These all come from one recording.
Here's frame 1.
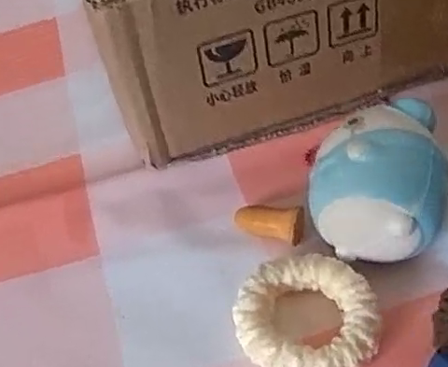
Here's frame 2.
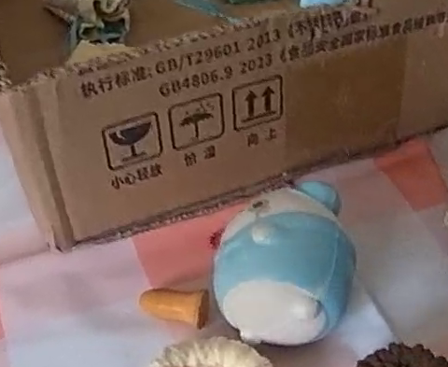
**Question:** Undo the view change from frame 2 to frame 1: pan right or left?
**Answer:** right

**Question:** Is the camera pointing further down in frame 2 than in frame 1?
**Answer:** no

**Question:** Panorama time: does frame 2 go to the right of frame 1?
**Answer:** yes

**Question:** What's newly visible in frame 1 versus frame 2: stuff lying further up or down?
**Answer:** down

